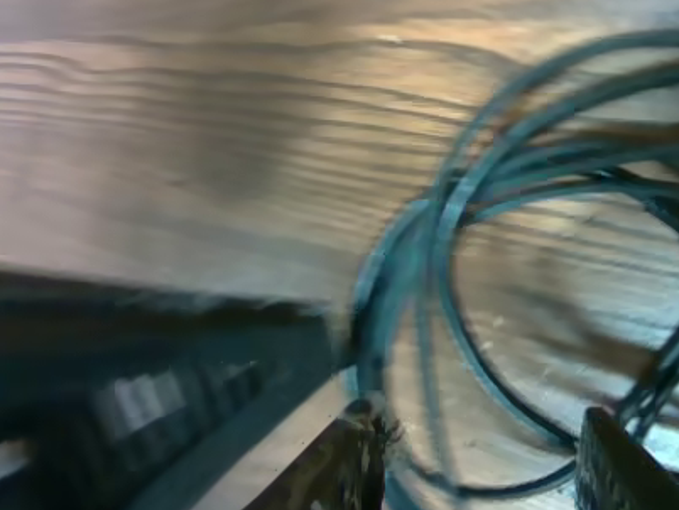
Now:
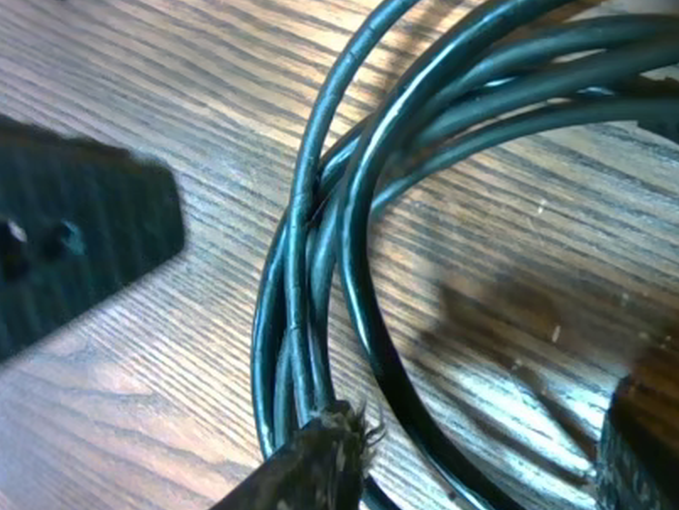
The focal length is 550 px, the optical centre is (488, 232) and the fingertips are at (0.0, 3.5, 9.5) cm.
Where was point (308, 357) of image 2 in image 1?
[360, 380]
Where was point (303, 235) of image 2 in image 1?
[369, 298]
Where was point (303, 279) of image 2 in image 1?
[369, 321]
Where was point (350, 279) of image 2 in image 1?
[418, 311]
